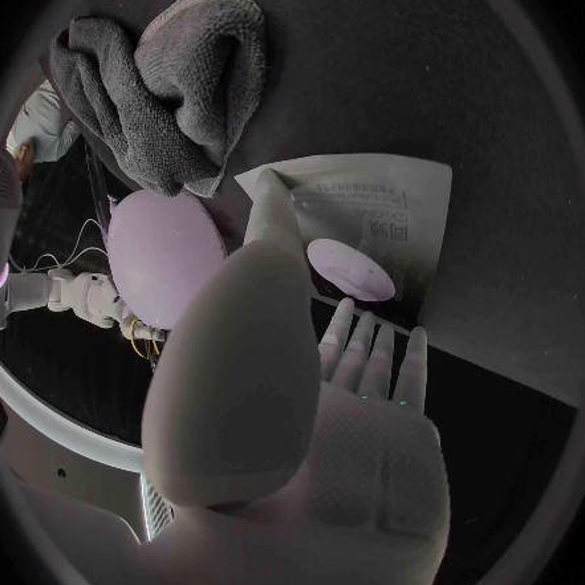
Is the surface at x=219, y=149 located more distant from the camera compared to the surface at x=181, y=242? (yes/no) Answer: no
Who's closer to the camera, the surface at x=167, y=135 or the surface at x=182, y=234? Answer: the surface at x=167, y=135
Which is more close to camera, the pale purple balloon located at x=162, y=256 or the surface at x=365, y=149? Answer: the surface at x=365, y=149
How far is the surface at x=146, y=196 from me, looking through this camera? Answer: 18.1 centimeters
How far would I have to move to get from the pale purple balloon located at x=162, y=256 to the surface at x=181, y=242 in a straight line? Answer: 3.0 centimeters
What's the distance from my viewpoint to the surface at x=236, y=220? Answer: 22.4 centimeters
